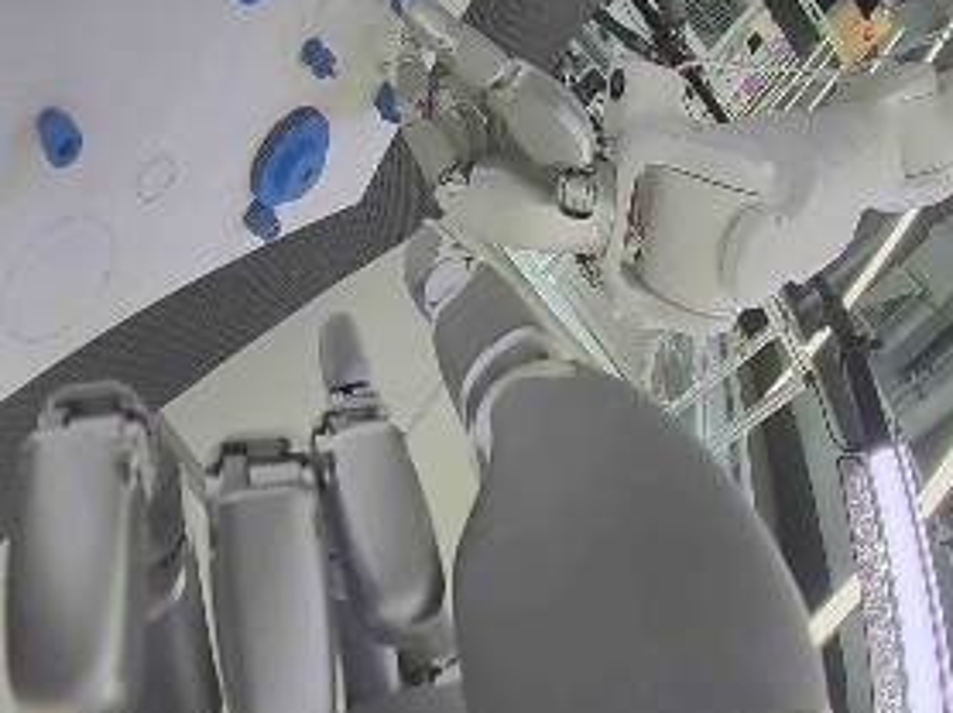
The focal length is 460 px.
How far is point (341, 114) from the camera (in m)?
0.30
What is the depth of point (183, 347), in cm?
33.1
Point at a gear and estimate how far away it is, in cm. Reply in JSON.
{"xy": [293, 152], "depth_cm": 25.7}
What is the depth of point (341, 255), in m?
0.51
